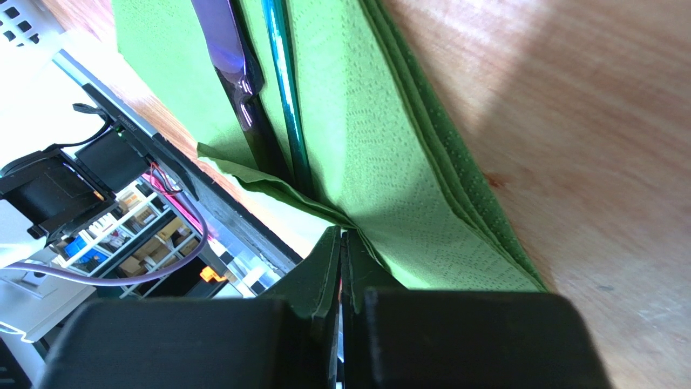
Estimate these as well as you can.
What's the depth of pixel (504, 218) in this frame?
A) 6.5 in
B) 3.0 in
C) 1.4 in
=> B) 3.0 in
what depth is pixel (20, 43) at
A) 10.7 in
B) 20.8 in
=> A) 10.7 in
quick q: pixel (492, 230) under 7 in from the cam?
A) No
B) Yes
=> B) Yes
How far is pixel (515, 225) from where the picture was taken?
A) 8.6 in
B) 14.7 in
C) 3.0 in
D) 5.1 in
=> C) 3.0 in
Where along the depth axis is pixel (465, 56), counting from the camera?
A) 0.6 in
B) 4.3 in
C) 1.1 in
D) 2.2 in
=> D) 2.2 in
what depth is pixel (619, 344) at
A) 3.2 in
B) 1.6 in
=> A) 3.2 in
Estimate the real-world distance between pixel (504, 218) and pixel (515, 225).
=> 0.1 in
